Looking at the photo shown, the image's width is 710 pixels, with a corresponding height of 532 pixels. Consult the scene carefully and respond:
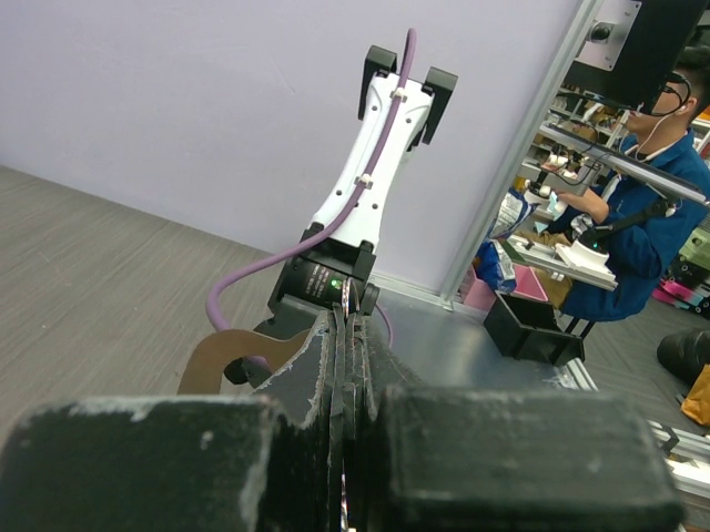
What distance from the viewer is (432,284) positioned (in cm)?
95.6

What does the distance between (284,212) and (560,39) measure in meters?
0.585

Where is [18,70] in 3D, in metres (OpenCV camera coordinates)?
(-0.618, -0.363, 0.789)

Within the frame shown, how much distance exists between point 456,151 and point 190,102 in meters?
0.505

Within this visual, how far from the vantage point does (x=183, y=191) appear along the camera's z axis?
0.879 meters

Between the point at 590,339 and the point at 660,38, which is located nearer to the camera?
the point at 660,38

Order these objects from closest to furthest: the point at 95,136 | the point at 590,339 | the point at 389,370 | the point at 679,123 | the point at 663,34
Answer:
the point at 389,370
the point at 663,34
the point at 95,136
the point at 679,123
the point at 590,339

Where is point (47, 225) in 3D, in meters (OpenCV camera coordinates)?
(-0.520, -0.072, 0.725)

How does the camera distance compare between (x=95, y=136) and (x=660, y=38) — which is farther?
(x=95, y=136)

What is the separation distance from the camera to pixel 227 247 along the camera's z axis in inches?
33.76

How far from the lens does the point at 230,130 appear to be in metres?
0.822

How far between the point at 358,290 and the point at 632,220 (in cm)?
129.7

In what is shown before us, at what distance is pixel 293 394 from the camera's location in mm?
78

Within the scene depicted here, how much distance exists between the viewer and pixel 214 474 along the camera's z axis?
0.100ft

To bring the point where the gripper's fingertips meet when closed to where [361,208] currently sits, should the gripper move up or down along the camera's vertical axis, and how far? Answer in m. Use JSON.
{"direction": "up", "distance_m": 0.070}

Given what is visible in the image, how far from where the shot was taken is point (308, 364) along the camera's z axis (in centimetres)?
9.4

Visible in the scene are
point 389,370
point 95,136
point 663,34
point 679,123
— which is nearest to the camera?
point 389,370

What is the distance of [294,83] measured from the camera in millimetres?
780

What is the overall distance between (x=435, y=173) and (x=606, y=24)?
0.416 meters

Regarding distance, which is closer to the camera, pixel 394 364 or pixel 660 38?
pixel 394 364

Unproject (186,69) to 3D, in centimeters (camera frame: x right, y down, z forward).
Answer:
(-30.4, -35.9, 77.7)

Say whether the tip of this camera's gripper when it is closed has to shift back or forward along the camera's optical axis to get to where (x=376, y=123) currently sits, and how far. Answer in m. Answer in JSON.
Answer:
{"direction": "forward", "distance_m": 0.254}

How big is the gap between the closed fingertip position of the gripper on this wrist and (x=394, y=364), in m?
0.056

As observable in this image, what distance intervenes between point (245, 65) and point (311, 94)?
125 millimetres

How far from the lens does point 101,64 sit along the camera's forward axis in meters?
0.779

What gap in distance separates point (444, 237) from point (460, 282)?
0.105m

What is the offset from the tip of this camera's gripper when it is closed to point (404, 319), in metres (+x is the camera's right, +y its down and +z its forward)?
(0.095, 0.079, 0.680)
